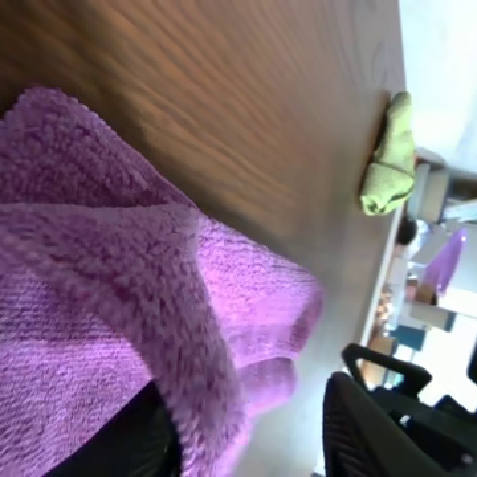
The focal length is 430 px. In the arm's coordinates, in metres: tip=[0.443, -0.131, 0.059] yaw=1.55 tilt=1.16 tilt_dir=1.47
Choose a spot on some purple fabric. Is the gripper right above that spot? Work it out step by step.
Purple fabric: at (23, 323)
Where the gripper would land: (48, 318)
Gap right in the image ~ -0.007 m
Gap up in the image ~ 0.003 m
Image right, in the arm's axes = (cos(yaw), sin(yaw)) = (cos(1.55), sin(1.55)) = (0.021, 1.000)
Image up, in the arm's axes = (-sin(yaw), cos(yaw)) = (-1.000, 0.021)
Move = gap right * image right + gap up * image up = -0.007 * (0.021, 1.000) + 0.003 * (-1.000, 0.021) = (-0.003, -0.007) m
Goal = tip + move = (0.443, -0.131) + (-0.003, -0.007) = (0.440, -0.138) m
Distance to move = sqrt((-0.003)**2 + (-0.007)**2) = 0.008 m
Lined up (within 0.02 m)? 0.008 < 0.02, so yes
